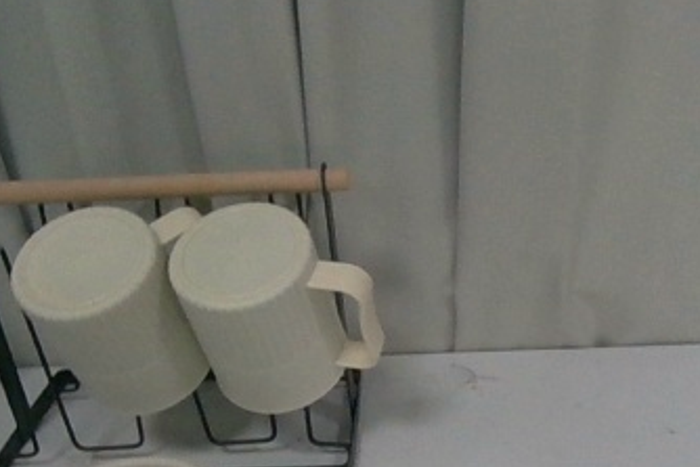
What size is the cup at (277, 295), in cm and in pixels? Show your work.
True size ~ 11.3 cm
Edge pixels: (235, 205), (323, 394)
Apparent size = sqrt((323 - 235)**2 + (394 - 205)**2) = 208 px
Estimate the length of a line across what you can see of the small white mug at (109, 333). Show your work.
True size ~ 10.8 cm
Edge pixels: (102, 205), (113, 406)
Apparent size = sqrt((113 - 102)**2 + (406 - 205)**2) = 201 px
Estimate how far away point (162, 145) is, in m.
0.513
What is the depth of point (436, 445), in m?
0.535
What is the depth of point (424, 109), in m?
0.502
